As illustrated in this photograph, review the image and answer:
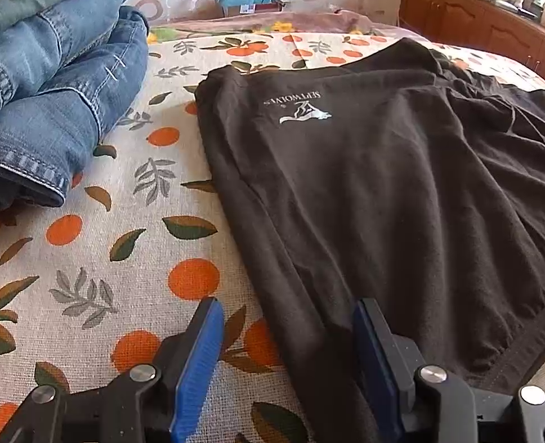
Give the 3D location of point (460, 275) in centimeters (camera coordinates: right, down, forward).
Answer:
(8.3, 2.4, 13.7)

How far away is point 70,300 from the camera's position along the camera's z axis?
130mm

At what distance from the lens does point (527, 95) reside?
0.952 ft

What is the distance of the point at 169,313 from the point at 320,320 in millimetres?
59

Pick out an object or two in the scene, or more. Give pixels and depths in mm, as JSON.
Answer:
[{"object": "black pants", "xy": [410, 184], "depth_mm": 170}, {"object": "orange-print bedspread", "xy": [83, 297], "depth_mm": 131}]

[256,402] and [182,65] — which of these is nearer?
[256,402]

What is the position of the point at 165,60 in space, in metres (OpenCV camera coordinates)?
(-0.102, -0.151, 0.293)

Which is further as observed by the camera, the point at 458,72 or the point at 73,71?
the point at 458,72

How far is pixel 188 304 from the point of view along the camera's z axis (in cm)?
13.3

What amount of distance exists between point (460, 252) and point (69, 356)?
0.175 meters

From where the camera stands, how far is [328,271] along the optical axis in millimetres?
139

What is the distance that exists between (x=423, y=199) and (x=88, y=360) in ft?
0.546

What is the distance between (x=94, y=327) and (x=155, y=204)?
0.070m

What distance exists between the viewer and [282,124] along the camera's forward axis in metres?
0.203

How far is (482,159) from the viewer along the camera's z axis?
198mm

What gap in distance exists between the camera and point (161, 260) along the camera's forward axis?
0.147 metres

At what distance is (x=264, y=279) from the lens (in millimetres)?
136

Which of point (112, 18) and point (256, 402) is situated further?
point (112, 18)
